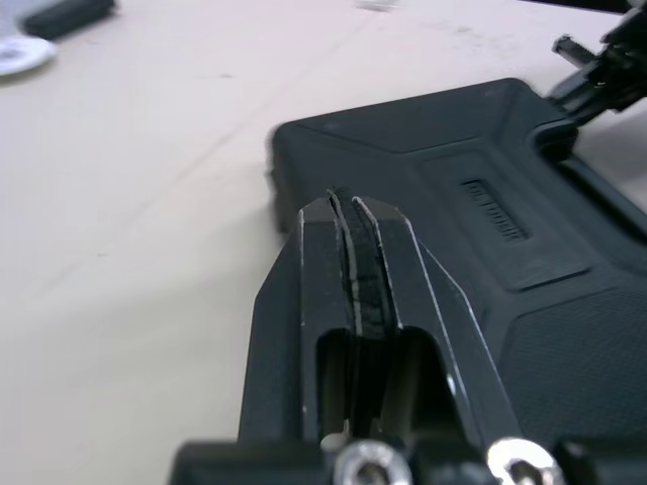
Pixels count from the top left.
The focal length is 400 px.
the surface at <515, 165> vs the surface at <596, 240> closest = The surface at <596, 240>.
the surface at <522, 359> vs the surface at <496, 254> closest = The surface at <522, 359>.
the surface at <446, 180> vs the surface at <589, 317> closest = The surface at <589, 317>.
the surface at <405, 245> camera distance = 3 inches.
the surface at <589, 317> / the surface at <515, 165> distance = 3 inches.
true distance the surface at <446, 180> to the surface at <522, 359> = 4 inches.
